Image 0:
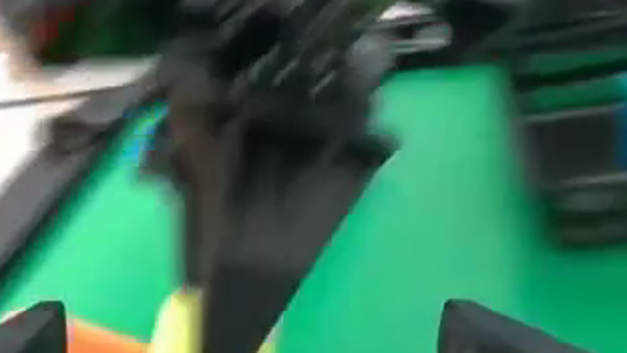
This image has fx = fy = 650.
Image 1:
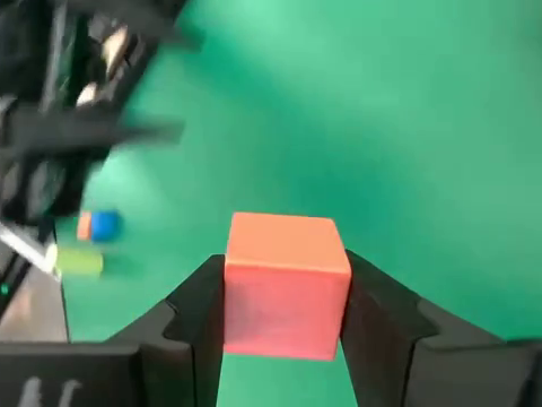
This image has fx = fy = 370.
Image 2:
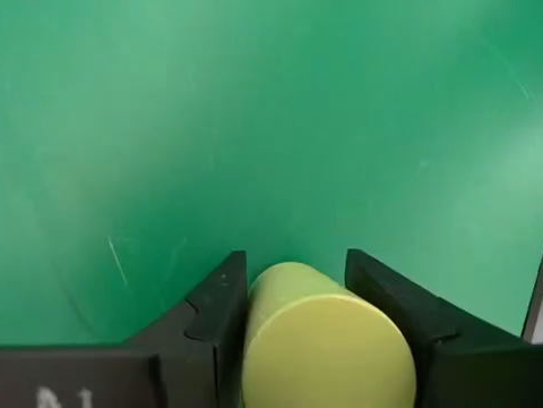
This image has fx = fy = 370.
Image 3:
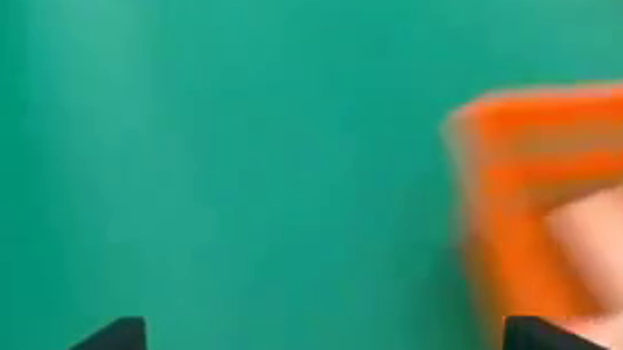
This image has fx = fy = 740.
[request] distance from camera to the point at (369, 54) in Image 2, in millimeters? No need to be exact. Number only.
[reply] 147
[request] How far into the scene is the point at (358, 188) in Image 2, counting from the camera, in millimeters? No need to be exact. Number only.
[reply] 143
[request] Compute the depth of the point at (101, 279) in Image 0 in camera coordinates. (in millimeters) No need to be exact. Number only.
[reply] 443
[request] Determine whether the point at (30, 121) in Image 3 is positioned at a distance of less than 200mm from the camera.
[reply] No
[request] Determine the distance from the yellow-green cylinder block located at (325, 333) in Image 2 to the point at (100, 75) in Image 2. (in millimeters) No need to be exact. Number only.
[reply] 100
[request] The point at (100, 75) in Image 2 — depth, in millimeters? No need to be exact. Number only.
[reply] 112
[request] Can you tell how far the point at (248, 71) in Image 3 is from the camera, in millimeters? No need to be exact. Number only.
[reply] 339
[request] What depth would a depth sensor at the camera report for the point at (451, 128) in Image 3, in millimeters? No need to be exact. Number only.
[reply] 322
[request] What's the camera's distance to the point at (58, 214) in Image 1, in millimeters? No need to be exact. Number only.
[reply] 199
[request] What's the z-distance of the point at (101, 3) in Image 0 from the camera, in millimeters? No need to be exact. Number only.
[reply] 169
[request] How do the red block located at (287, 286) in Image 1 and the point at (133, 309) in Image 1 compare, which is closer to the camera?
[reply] red block located at (287, 286) in Image 1
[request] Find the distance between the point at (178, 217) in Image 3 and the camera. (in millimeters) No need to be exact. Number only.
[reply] 283
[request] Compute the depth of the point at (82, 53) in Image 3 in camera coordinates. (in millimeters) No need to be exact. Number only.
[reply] 341
